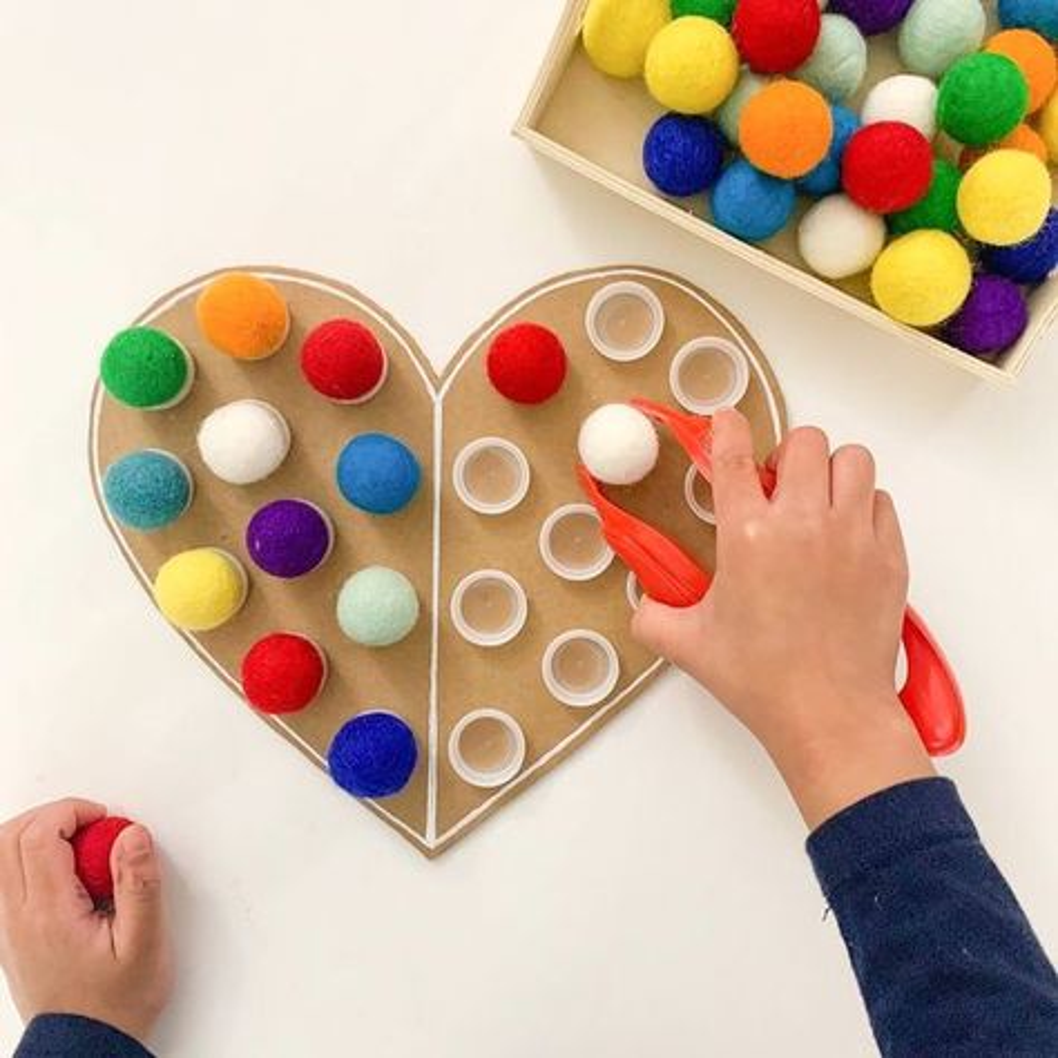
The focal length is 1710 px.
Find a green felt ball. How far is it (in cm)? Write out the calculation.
Pixel: (983, 99)
Opposite edges: (949, 135), (1016, 65)
Apparent size = sqrt((1016 - 949)^2 + (135 - 65)^2) = 97 px
Physical size: about 3.0 cm
Depth = focal length * physical size / apparent size = 1710 * 3.0 / 97 = 52.9 cm
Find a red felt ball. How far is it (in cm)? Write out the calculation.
Pixel: (887, 166)
Opposite edges: (853, 199), (920, 132)
Apparent size = sqrt((920 - 853)^2 + (199 - 132)^2) = 95 px
Physical size: about 2.9 cm
Depth = focal length * physical size / apparent size = 1710 * 2.9 / 95 = 52.2 cm
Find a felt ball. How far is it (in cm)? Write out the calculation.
Pixel: (922, 277)
Opposite edges: (876, 300), (967, 257)
Apparent size = sqrt((967 - 876)^2 + (300 - 257)^2) = 101 px
Physical size: about 3.2 cm
Depth = focal length * physical size / apparent size = 1710 * 3.2 / 101 = 54.2 cm
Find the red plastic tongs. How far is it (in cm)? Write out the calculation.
Pixel: (697, 581)
Opposite edges: (576, 469), (965, 724)
Apparent size = sqrt((965 - 576)^2 + (724 - 469)^2) = 465 px
Physical size: about 15.2 cm
Depth = focal length * physical size / apparent size = 1710 * 15.2 / 465 = 55.9 cm
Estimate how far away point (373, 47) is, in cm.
58.5
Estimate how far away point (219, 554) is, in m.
0.581
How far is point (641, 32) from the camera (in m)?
0.551
